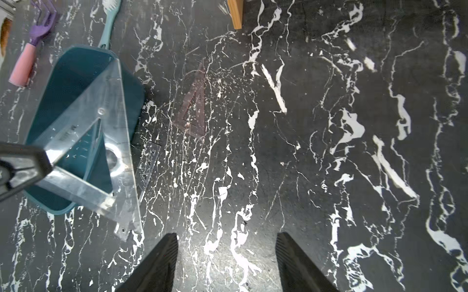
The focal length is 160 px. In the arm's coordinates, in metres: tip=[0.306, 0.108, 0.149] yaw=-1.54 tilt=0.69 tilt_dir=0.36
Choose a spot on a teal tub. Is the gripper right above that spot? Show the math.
Teal tub: at (68, 75)
Going straight down, the gripper lands at: (257, 206)
Offset right in the picture ≈ -0.361 m
Offset up in the picture ≈ 0.224 m
Picture right, in the arm's axes = (cos(yaw), sin(yaw)) = (cos(-1.54), sin(-1.54)) = (0.031, -1.000)
Picture up, in the arm's axes = (-sin(yaw), cos(yaw)) = (1.000, 0.031)
Move = offset right * picture right + offset up * picture up = -0.361 * (0.031, -1.000) + 0.224 * (1.000, 0.031) = (0.213, 0.368) m
New position = tip + move = (0.306, 0.108) + (0.213, 0.368) = (0.519, 0.476) m
Length of the move = sqrt(0.213^2 + 0.368^2) = 0.425 m
Lined up (within 0.02 m)? 0.425 >= 0.02, so no
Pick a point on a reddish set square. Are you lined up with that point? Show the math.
Reddish set square: at (194, 108)
Going straight down, the gripper lands at: (257, 206)
Offset right in the picture ≈ -0.103 m
Offset up in the picture ≈ 0.145 m
Picture right, in the arm's axes = (cos(yaw), sin(yaw)) = (cos(-1.54), sin(-1.54)) = (0.031, -1.000)
Picture up, in the arm's axes = (-sin(yaw), cos(yaw)) = (1.000, 0.031)
Move = offset right * picture right + offset up * picture up = -0.103 * (0.031, -1.000) + 0.145 * (1.000, 0.031) = (0.142, 0.107) m
New position = tip + move = (0.306, 0.108) + (0.142, 0.107) = (0.448, 0.215) m
Length of the move = sqrt(0.142^2 + 0.107^2) = 0.178 m
Lined up (within 0.02 m)? 0.178 >= 0.02, so no
